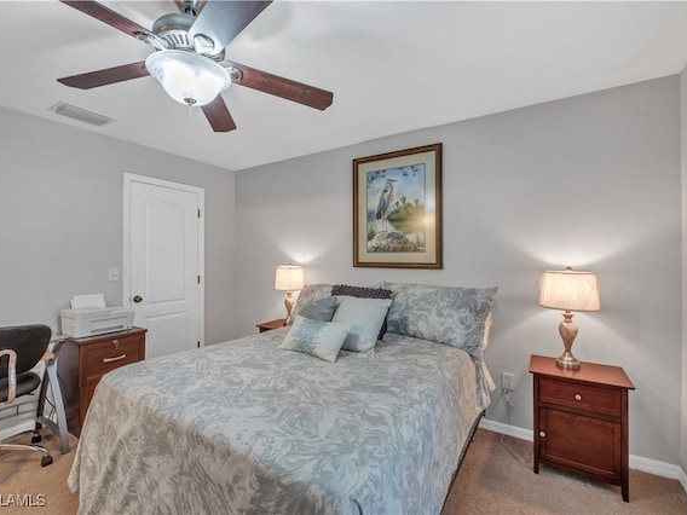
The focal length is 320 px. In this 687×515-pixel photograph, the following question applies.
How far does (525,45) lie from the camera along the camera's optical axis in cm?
172

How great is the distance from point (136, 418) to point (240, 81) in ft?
5.40

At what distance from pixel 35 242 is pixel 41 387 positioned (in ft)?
3.74

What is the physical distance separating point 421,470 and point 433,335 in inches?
43.6

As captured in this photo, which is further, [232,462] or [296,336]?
[296,336]

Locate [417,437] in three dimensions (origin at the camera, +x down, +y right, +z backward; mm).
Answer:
(688, 286, -1233)

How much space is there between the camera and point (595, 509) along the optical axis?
1.68 meters

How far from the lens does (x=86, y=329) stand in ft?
8.47

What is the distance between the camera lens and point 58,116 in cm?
266

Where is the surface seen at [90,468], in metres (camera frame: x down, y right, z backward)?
(1.02, -1.22, -1.58)

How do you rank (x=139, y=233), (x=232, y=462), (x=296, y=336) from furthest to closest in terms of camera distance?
(x=139, y=233), (x=296, y=336), (x=232, y=462)

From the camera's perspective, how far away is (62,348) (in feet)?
8.65

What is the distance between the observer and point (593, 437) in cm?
182

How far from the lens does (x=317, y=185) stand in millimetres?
3522

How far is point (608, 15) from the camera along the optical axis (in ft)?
4.93

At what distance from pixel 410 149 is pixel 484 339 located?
171 cm

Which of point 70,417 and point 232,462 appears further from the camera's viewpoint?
point 70,417

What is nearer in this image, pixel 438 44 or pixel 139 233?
pixel 438 44

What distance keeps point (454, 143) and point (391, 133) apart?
1.95ft

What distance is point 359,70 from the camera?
199cm

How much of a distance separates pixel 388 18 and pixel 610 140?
5.56ft

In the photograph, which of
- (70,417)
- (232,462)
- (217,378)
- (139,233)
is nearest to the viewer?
(232,462)

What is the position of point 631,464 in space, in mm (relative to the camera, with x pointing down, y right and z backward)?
(1330, 1852, -2038)
